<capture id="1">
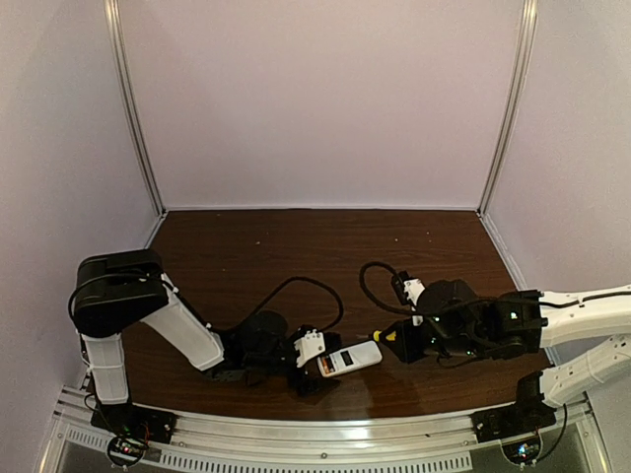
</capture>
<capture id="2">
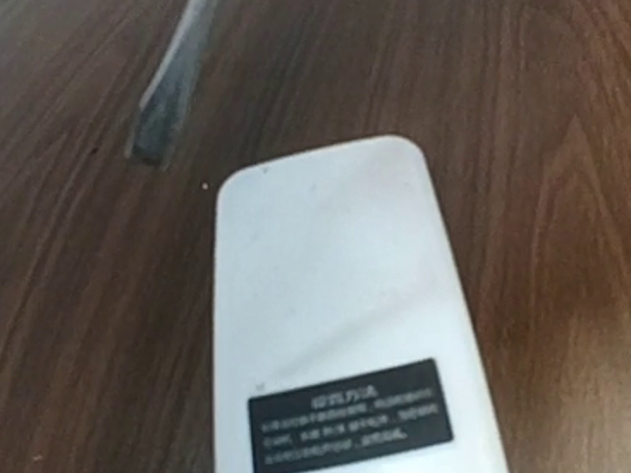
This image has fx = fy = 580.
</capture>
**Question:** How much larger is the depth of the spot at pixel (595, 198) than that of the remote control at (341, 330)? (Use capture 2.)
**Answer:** 2.9 cm

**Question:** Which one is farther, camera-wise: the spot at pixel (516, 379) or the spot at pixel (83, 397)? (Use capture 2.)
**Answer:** the spot at pixel (83, 397)

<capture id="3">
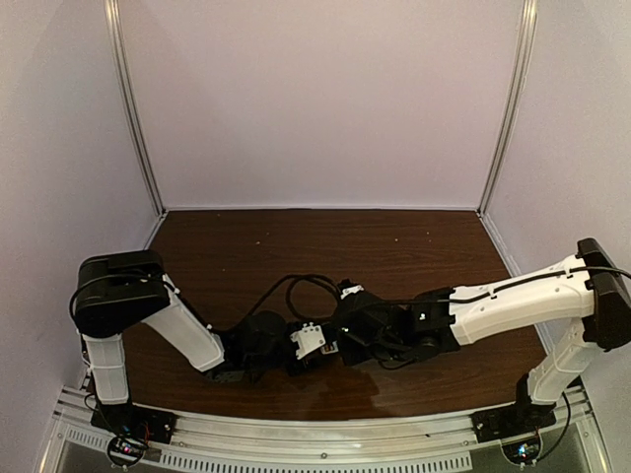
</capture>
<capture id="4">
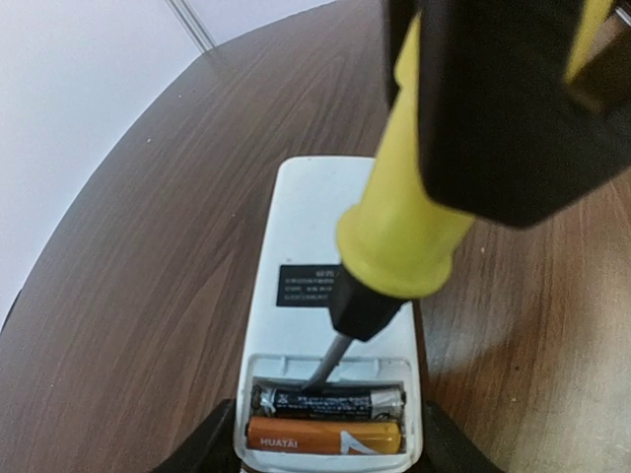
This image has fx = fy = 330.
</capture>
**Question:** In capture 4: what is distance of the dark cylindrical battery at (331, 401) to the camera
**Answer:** 8.6 cm

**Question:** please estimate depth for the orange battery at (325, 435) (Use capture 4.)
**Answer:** 8.0 cm

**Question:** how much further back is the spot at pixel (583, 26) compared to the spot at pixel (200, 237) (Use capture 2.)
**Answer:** 2.8 cm

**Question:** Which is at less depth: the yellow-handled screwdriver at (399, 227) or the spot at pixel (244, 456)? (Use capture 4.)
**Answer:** the yellow-handled screwdriver at (399, 227)

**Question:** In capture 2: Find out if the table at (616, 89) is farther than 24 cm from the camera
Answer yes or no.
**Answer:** no

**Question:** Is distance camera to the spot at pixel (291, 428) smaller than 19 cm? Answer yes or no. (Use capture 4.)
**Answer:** yes

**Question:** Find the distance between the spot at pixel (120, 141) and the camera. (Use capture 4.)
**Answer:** 48.5 cm

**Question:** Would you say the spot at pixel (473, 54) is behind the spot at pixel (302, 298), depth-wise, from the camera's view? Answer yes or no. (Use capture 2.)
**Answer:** yes

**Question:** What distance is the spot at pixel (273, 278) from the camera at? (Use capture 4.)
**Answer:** 11.1 cm

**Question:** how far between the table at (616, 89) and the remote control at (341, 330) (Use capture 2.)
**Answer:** 12.5 cm

